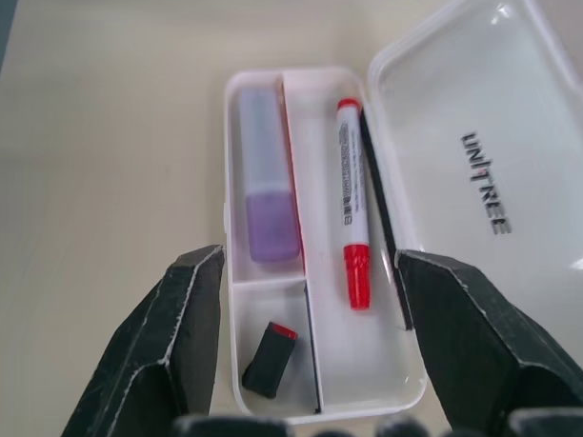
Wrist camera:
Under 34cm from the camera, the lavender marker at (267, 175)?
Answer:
yes
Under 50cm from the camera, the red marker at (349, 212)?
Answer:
yes
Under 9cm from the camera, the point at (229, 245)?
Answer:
no
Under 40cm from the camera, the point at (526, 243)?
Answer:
yes
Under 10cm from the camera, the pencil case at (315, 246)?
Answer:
no
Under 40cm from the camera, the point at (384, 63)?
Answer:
yes
